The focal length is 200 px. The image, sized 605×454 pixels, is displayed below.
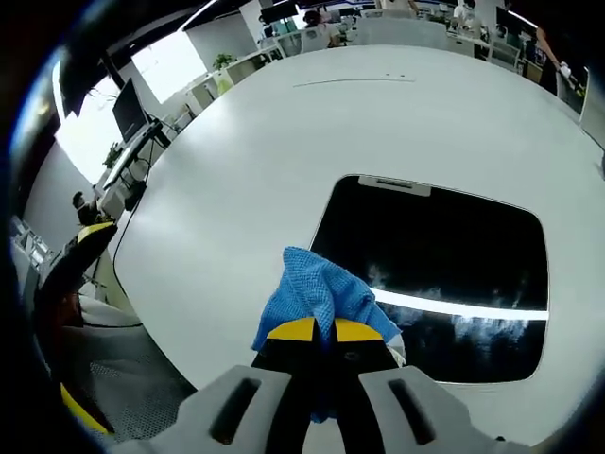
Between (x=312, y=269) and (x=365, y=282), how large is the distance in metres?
0.045

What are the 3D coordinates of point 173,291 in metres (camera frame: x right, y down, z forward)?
(-0.173, 0.076, 0.193)

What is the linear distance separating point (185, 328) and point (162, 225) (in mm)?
201

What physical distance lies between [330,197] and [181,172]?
351 millimetres

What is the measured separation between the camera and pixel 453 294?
4.42 inches

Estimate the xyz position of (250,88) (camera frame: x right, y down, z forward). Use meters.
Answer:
(-0.231, -0.516, 0.563)

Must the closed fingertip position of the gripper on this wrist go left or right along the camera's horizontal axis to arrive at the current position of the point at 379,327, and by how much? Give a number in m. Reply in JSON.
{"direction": "right", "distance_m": 0.030}

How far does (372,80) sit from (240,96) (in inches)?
17.30

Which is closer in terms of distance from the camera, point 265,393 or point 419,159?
point 265,393

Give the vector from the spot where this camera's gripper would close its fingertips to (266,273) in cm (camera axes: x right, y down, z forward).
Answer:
(-5.3, -1.7, 4.3)

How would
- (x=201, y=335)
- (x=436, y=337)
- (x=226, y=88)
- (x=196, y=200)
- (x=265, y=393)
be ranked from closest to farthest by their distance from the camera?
(x=265, y=393)
(x=436, y=337)
(x=201, y=335)
(x=196, y=200)
(x=226, y=88)

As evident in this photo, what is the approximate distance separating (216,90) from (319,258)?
505.7 cm

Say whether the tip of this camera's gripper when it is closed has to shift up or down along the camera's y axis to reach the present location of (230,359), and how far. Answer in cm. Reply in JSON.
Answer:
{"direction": "down", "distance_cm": 5.9}

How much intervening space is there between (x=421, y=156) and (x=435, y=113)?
0.120 metres

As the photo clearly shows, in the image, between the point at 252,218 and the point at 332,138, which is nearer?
the point at 252,218

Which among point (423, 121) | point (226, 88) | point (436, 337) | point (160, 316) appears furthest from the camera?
point (226, 88)

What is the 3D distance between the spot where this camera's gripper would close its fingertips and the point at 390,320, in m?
0.043

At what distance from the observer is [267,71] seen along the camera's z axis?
2.247 feet

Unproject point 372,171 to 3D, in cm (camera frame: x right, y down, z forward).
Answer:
(6.2, -6.1, 19.5)

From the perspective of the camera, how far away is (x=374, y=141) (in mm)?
219

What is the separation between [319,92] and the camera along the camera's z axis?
0.349 meters

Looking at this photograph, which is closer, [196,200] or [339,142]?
[339,142]

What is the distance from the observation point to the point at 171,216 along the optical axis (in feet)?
0.899

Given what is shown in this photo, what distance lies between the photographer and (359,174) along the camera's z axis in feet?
0.631

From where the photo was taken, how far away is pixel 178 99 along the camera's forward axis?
3037 mm

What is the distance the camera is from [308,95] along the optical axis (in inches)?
13.94

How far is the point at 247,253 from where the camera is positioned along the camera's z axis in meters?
0.188
